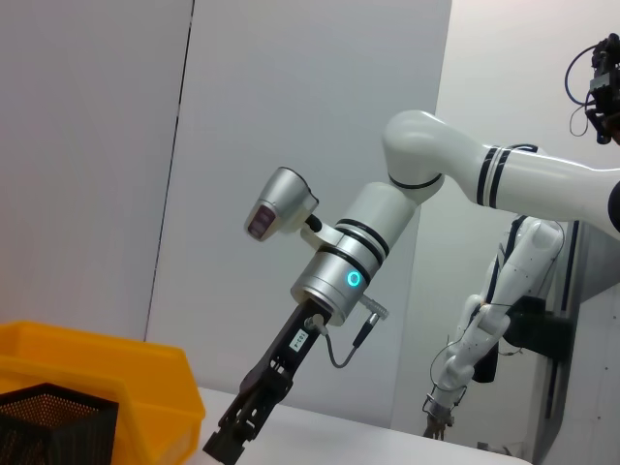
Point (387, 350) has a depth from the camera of 0.90 m.
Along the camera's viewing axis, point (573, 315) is 1.99 m out.
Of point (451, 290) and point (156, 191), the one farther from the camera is point (451, 290).
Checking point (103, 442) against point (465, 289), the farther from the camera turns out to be point (465, 289).
